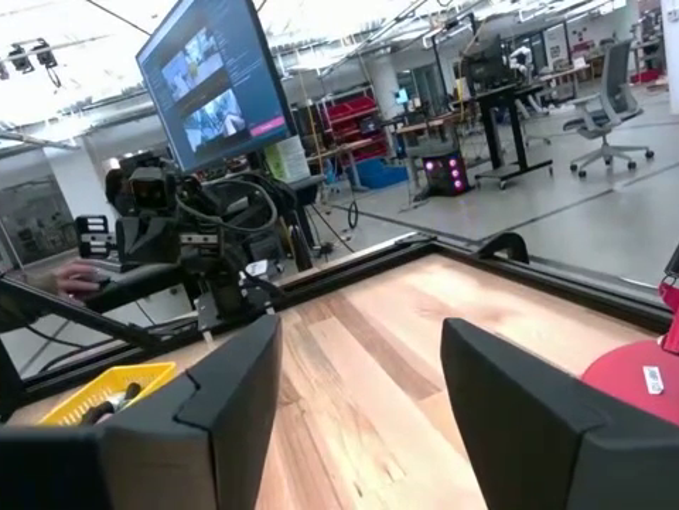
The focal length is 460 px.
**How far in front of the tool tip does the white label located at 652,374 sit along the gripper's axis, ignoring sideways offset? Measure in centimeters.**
18.2

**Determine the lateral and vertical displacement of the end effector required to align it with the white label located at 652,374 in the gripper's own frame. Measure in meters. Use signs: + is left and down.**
(-0.230, 0.138)

